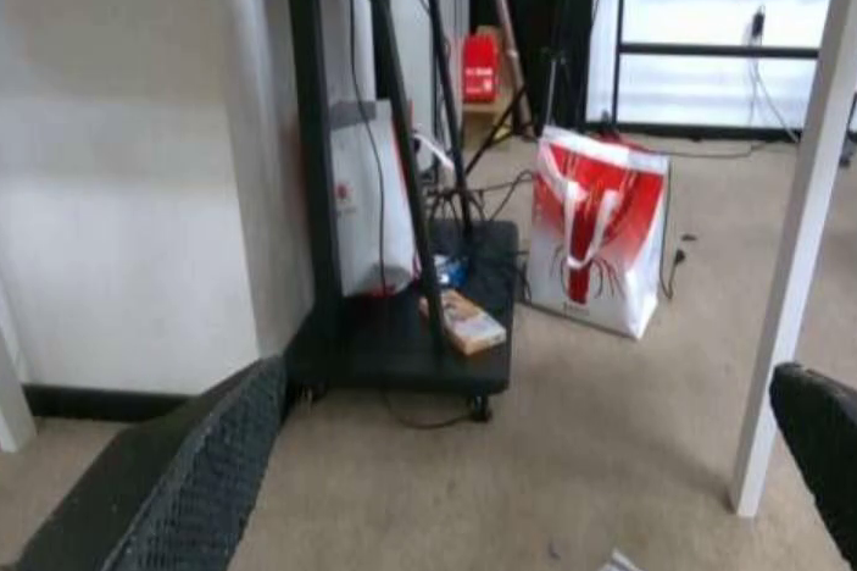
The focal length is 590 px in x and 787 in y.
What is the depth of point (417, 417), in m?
1.084
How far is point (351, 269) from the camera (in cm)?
113.2
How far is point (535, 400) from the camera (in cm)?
113.0
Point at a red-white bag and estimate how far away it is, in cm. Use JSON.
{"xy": [601, 190], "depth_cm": 124.2}
